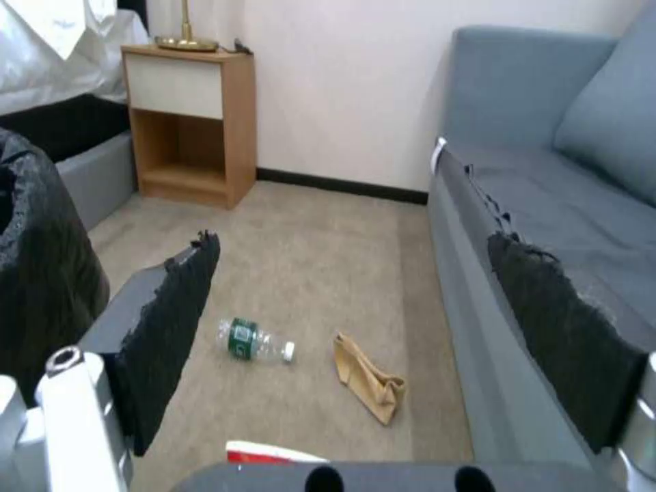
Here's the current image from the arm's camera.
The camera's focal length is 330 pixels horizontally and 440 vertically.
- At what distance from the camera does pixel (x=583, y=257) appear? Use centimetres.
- Approximately 50.8 centimetres.
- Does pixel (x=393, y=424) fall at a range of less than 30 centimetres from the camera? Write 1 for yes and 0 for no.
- 0
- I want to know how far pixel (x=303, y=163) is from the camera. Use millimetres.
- It's roughly 1579 millimetres from the lens.
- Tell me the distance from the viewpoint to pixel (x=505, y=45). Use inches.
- Somewhere near 46.5 inches.
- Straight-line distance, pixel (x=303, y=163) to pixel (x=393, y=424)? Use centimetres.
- Best guess: 109.8 centimetres.
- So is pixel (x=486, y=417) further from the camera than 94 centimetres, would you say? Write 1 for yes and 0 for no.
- 0
